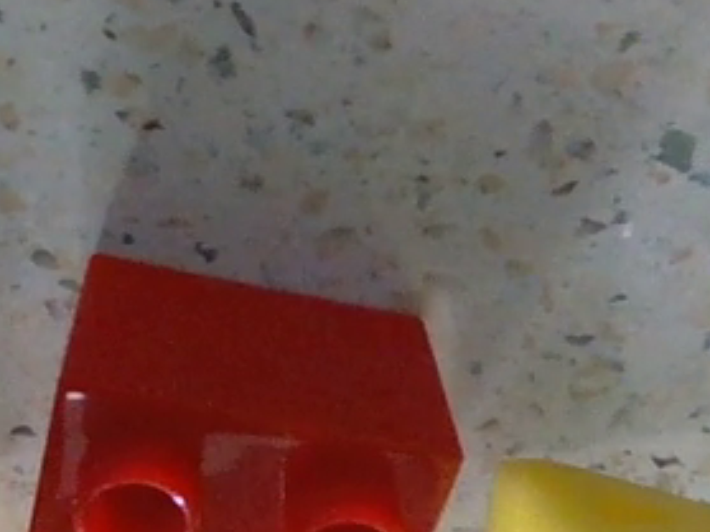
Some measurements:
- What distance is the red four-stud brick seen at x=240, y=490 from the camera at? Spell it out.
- eight centimetres
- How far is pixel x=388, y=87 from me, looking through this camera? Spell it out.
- eight centimetres
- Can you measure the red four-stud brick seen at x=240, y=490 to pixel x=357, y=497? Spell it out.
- one centimetre
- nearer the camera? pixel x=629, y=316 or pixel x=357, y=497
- pixel x=357, y=497
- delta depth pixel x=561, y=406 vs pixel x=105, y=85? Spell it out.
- two centimetres
